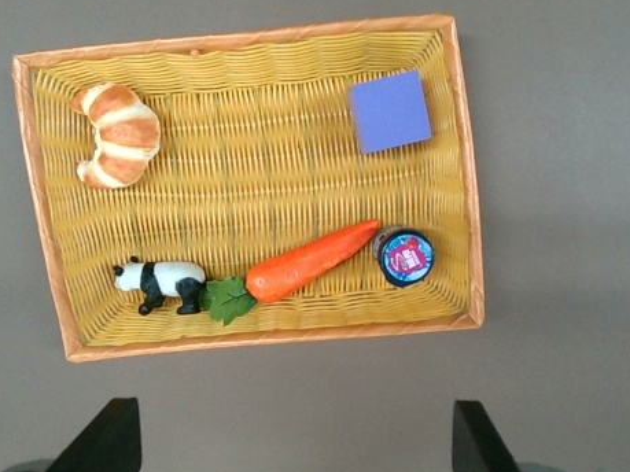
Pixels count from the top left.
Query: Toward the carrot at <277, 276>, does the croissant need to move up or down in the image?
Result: Down.
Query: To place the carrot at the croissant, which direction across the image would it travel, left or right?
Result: Left.
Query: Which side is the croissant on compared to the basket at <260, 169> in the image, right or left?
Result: Left.
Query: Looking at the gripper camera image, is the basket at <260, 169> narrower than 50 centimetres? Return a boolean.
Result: True
